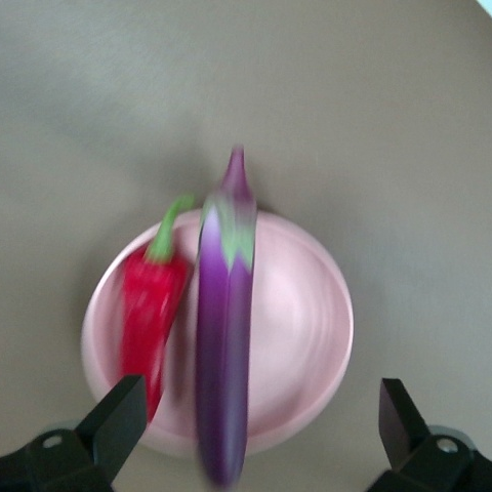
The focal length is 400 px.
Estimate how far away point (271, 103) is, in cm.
28.4
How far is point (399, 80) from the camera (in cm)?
29.7
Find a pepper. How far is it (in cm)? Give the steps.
Pixel: (152, 308)
Edges: (123, 297), (177, 310)
Span in pixels = √((177 − 123)² + (310 − 297)²) = 56 px
Real span ≈ 3.7 cm
Distance = focal length × real span ÷ span in pixels = 400 × 3.7 ÷ 56 = 26.4 cm
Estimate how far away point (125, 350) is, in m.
0.275
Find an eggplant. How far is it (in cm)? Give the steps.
Pixel: (223, 339)
Edges: (198, 317), (250, 320)
Span in pixels = √((250 − 198)² + (320 − 317)²) = 52 px
Real span ≈ 3.4 cm
Distance = focal length × real span ÷ span in pixels = 400 × 3.4 ÷ 52 = 26.2 cm
